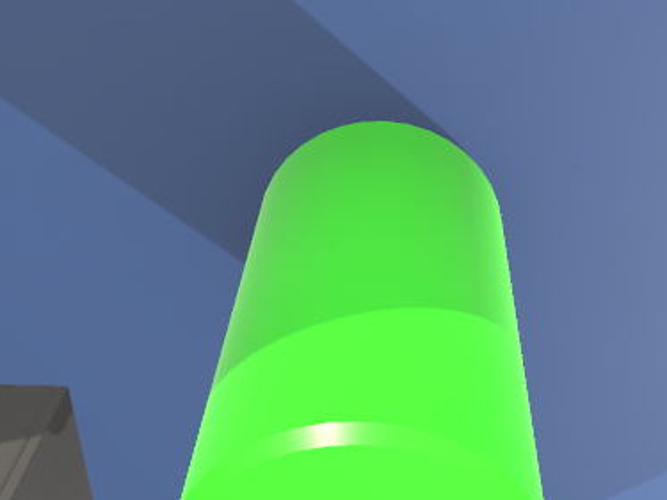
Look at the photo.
Operator: How far does the cylinder at (367, 429) lie from the point of view of this shot?
Robot: 9.1 cm.
Operator: Using depth, how far is the cylinder at (367, 429) from pixel (657, 283)?
Robot: 8.7 cm.
Operator: Depth of pixel (651, 298) from the viewer?
Robot: 16.3 cm.
